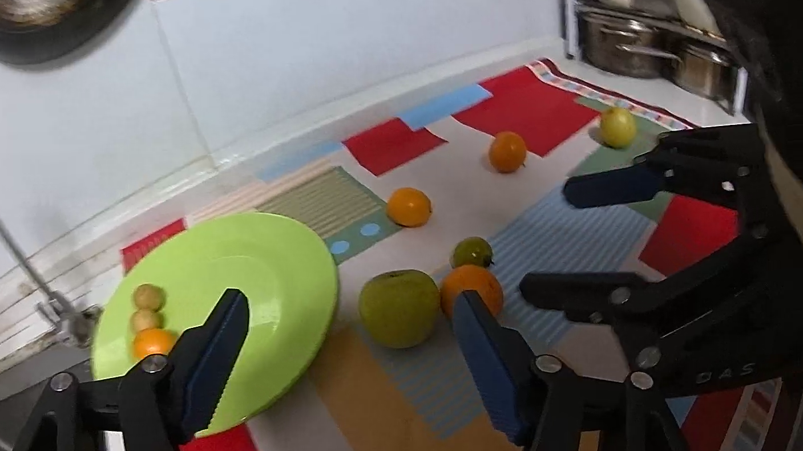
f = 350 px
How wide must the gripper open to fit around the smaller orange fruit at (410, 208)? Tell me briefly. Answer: That'd be about 1.5 inches.
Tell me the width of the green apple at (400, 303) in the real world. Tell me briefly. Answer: roughly 1.8 inches
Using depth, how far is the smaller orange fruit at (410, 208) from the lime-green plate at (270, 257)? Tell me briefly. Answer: Close to 4.9 inches.
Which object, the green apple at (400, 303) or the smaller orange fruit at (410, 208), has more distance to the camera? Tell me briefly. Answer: It's the smaller orange fruit.
